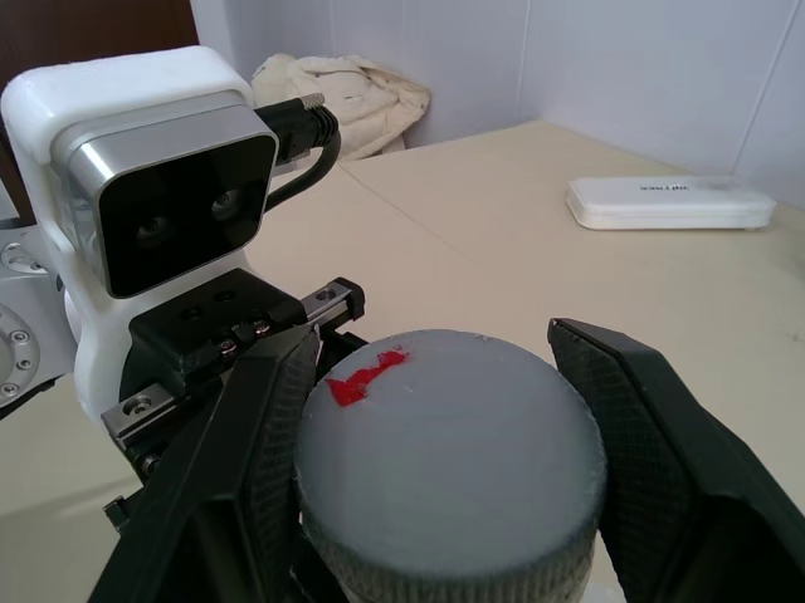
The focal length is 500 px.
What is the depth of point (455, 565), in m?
0.062
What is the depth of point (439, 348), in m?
0.092
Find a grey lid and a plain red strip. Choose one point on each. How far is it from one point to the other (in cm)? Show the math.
Grey lid: at (462, 471), depth ≈ 7.1 cm
Plain red strip: at (350, 390), depth ≈ 8.5 cm
Offset in the image plane ≈ 1.9 cm
Depth offset = 8.5 - 7.1 = 1.4 cm
Distance = √(offset in the image plane² + depth offset²) = √(1.9² + 1.4²) = 2.4 cm
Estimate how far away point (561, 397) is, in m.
0.080
